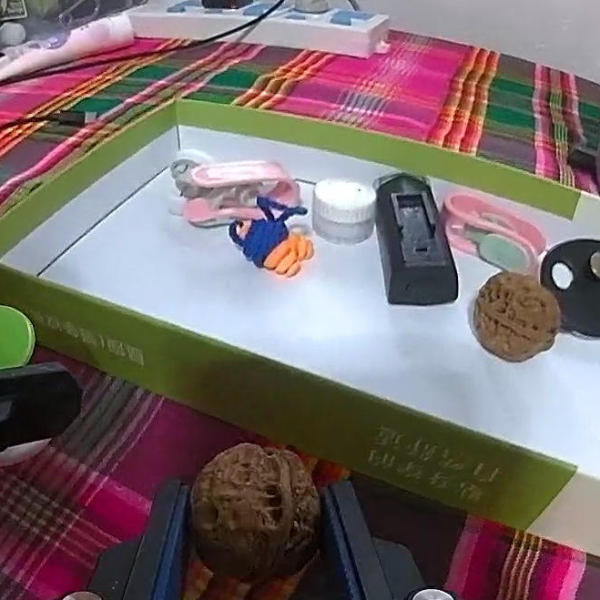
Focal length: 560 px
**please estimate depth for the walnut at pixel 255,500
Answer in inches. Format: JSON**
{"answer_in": 4.1}

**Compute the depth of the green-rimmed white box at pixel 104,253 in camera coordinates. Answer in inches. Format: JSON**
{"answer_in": 9.1}

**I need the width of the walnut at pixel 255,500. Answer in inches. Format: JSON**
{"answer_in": 1.0}

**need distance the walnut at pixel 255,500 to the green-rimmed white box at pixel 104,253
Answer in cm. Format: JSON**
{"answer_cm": 15.7}

